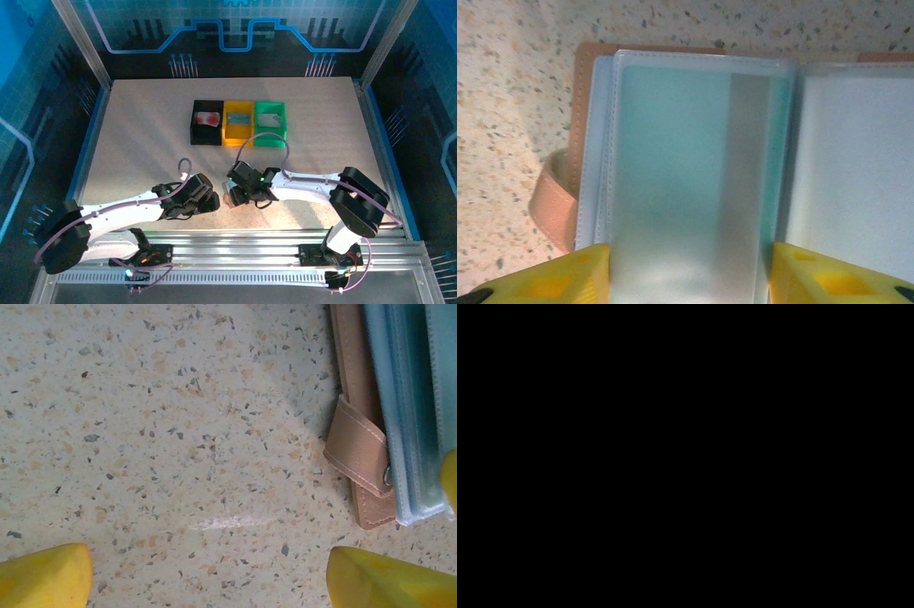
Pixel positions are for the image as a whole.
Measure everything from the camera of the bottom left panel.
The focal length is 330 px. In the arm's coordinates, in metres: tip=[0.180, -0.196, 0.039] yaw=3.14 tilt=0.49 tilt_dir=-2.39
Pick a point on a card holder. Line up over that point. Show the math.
Card holder: pixel (351, 365)
Spot straight below the gripper: (178, 524)
Gap right in the image ≈ 0.068 m
Gap up in the image ≈ 0.058 m
Image right, in the arm's axes = (cos(yaw), sin(yaw)) = (cos(3.14), sin(3.14)) = (-1.000, 0.002)
Image up, in the arm's axes = (-sin(yaw), cos(yaw)) = (-0.002, -1.000)
Move = gap right × image right + gap up × image up = 0.068 × (-1.000, 0.002) + 0.058 × (-0.002, -1.000) = (-0.068, -0.058) m
Target = tip + move = (0.180, -0.196) + (-0.068, -0.058) = (0.112, -0.254) m
Length of the move = √((-0.068)² + (-0.058)²) = 0.089 m
Already lined up (within 0.02 m)? 0.089 ≥ 0.02, so no
